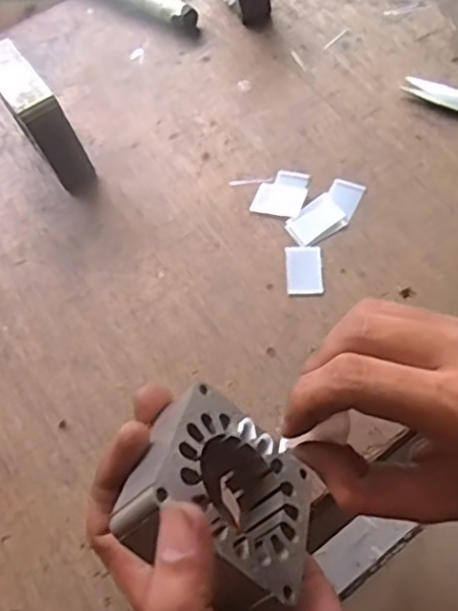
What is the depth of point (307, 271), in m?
0.397
